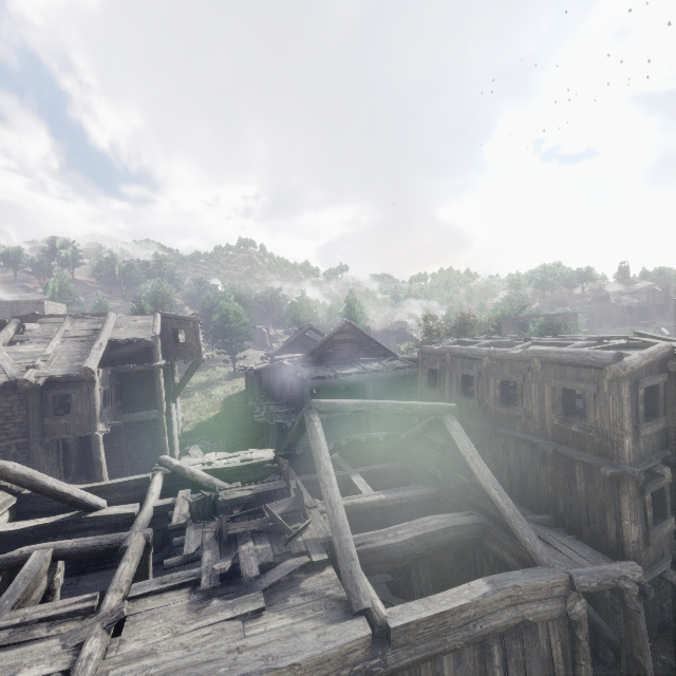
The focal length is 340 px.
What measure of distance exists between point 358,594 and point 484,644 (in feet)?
8.91

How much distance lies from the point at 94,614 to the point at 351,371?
18164mm

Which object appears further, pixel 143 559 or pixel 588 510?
pixel 143 559

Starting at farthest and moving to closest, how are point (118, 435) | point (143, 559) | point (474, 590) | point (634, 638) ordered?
point (118, 435)
point (143, 559)
point (634, 638)
point (474, 590)

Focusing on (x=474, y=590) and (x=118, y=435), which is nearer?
(x=474, y=590)

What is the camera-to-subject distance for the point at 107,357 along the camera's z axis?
18.3 m

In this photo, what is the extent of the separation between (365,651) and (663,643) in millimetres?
13792

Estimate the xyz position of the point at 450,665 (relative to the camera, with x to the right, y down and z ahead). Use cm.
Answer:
(215, 625, 645)

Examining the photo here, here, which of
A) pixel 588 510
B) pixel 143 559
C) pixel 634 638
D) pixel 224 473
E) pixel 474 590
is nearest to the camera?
pixel 474 590

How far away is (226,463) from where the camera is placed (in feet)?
47.3

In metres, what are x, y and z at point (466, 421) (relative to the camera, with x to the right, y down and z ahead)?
(5.34, 3.50, 14.07)

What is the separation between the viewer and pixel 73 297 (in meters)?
50.2

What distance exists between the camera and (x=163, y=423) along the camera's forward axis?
19.3m

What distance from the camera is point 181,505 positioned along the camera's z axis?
1020cm

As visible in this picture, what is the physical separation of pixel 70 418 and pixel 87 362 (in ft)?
8.97

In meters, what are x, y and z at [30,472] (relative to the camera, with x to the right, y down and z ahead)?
(-8.28, 3.62, 9.09)

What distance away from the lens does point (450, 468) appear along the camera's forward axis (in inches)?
441

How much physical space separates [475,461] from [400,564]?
357cm

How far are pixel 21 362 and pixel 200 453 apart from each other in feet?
30.0

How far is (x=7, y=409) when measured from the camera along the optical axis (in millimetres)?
14938

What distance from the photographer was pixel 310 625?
6.28 metres

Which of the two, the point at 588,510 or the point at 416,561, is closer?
the point at 416,561

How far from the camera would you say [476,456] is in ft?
33.5
